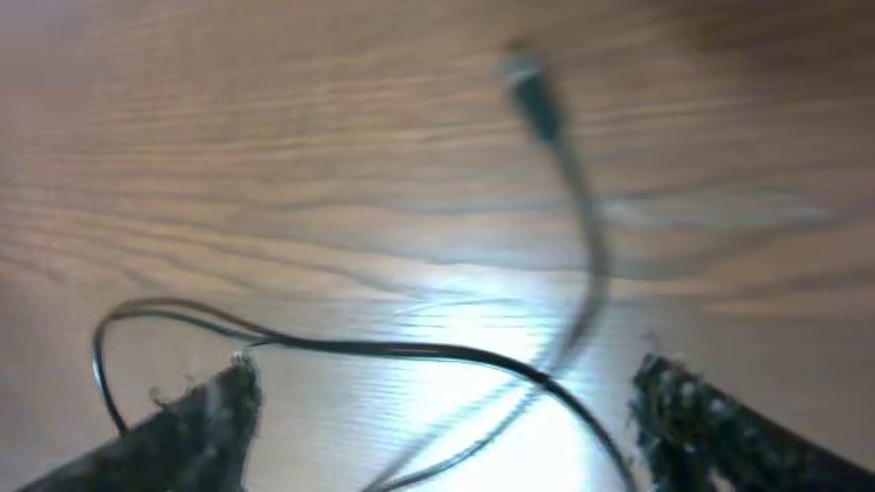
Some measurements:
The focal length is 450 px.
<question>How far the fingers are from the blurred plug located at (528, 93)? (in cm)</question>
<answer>15.4</answer>
